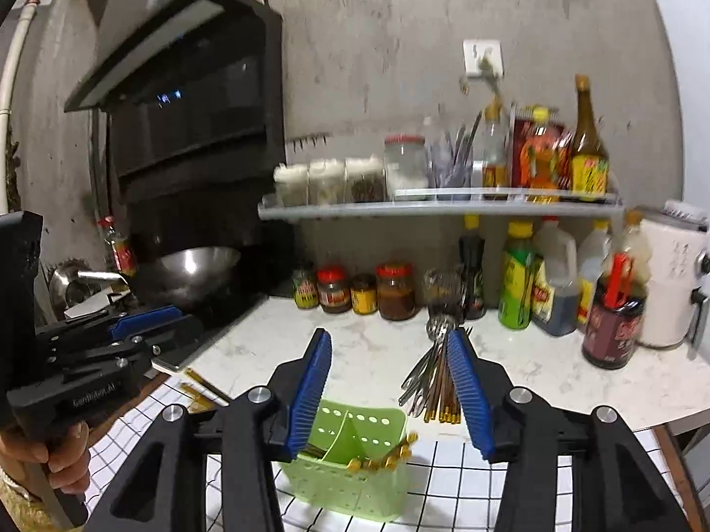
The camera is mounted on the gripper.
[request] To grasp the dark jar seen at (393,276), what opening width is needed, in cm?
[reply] I'd put it at 8.8 centimeters.
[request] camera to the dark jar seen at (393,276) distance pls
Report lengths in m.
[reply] Roughly 0.698 meters.
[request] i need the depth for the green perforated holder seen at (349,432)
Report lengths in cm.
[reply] Its depth is about 30.2 centimeters.
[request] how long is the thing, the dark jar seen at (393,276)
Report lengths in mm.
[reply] That's around 141 millimeters.
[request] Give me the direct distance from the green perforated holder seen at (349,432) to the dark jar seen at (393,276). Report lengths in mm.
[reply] Somewhere around 430 millimeters.
